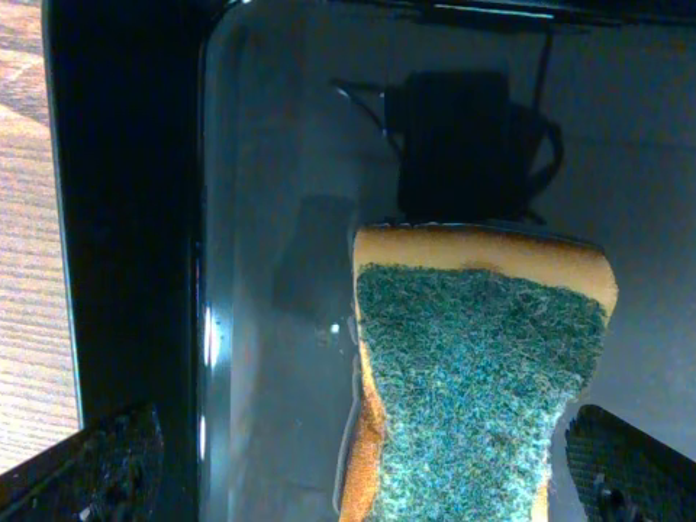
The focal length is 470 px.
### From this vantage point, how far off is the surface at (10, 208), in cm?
13.8 centimeters

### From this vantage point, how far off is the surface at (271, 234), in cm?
12.5 centimeters

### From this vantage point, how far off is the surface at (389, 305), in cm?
9.6 centimeters

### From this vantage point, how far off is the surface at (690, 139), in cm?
10.1 centimeters

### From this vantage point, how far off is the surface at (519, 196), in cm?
11.1 centimeters

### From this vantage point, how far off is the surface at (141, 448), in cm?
9.1 centimeters

